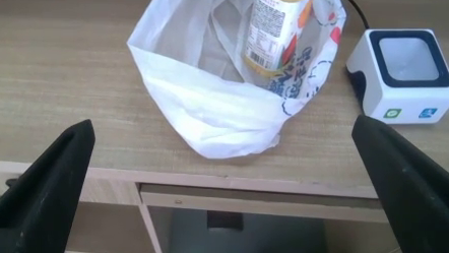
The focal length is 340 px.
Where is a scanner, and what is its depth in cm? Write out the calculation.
Position in the image: (404, 76)
Edges: (402, 29), (402, 123)
Span in the image = 123 − 29 = 94 px
Physical span ≈ 12.3 cm
Depth = focal length × physical span / span in the image = 340 × 12.3 / 94 = 44.5 cm
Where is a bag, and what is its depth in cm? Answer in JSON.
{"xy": [211, 106], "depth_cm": 36.4}
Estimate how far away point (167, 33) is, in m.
0.43
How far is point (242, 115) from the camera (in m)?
0.37
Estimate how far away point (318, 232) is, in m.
1.08
